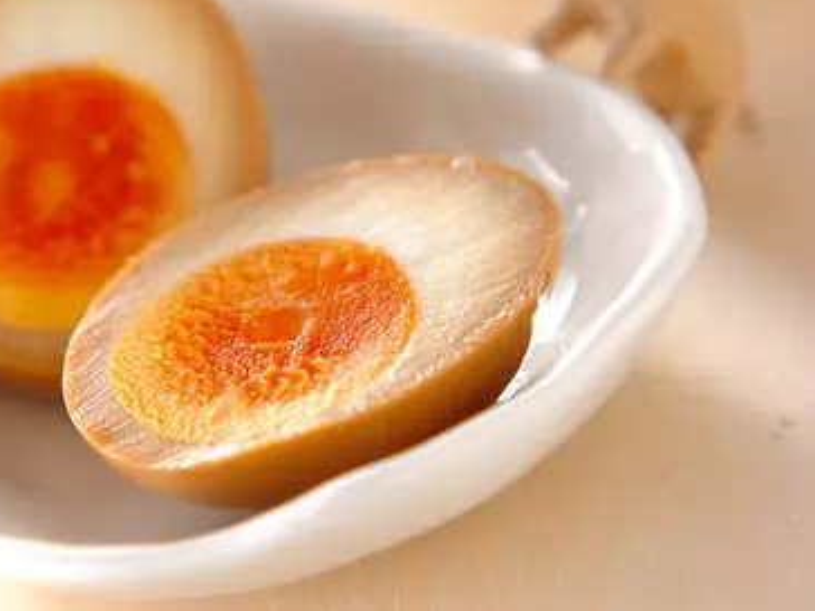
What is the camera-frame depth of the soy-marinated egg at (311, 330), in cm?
51.8
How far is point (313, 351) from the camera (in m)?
0.51
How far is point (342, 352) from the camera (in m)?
0.51
